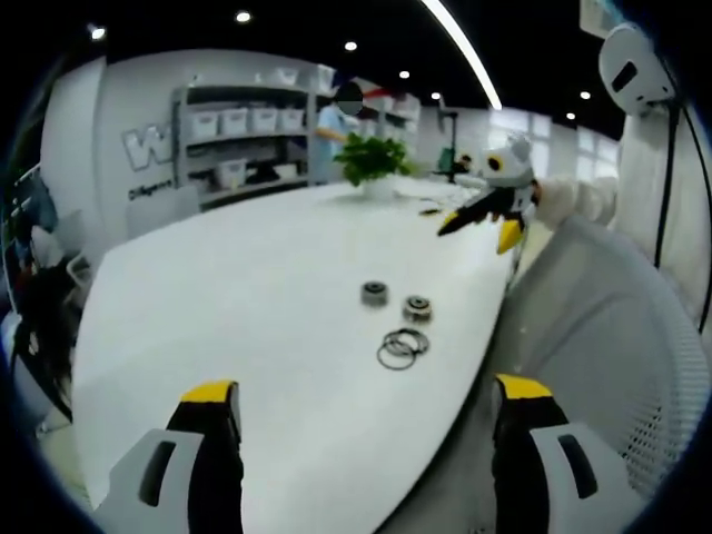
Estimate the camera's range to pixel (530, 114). 3.176 m
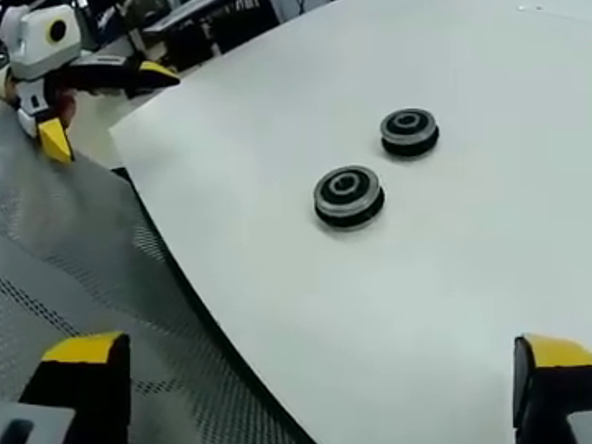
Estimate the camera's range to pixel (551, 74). 0.247 m
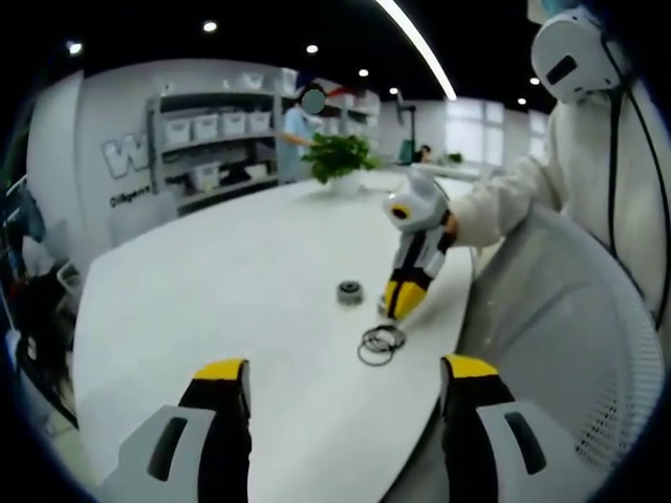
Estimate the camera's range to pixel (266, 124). 2.119 m
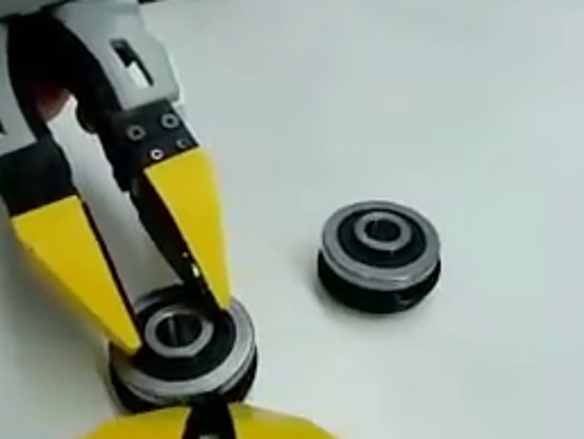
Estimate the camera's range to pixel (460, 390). 0.137 m
